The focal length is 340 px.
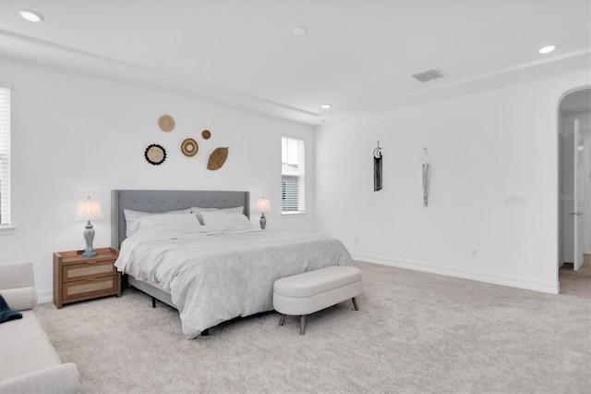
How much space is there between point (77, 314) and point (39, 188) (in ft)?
4.83

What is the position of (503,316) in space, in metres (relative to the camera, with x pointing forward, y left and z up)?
(3.22, -1.99, -1.14)

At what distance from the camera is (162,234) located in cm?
379

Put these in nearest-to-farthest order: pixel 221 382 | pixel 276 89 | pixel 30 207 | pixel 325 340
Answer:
pixel 221 382 → pixel 325 340 → pixel 30 207 → pixel 276 89

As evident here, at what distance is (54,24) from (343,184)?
474 centimetres

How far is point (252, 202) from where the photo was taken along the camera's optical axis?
5.73 metres

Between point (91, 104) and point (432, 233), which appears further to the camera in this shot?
point (432, 233)

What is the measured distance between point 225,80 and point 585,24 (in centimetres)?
358

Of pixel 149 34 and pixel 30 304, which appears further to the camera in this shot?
pixel 149 34

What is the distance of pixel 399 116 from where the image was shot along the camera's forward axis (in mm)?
5508

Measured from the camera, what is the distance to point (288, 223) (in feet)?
20.9

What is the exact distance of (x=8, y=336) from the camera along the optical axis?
5.86 ft

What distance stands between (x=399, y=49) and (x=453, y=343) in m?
2.70

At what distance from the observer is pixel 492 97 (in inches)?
177

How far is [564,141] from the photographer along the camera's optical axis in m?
5.88

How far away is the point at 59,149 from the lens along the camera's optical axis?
3.82 metres

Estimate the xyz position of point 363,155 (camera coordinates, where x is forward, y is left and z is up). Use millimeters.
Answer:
(6031, -1214, 735)

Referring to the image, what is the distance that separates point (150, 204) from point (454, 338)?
148 inches

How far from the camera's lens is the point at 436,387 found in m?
2.04

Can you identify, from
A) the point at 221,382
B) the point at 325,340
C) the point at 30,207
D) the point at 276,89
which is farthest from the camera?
the point at 276,89

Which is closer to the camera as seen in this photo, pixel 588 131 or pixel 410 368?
pixel 410 368

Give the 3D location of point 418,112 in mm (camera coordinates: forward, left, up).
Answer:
(5258, -1923, 1318)

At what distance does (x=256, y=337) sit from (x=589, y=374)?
90.7 inches
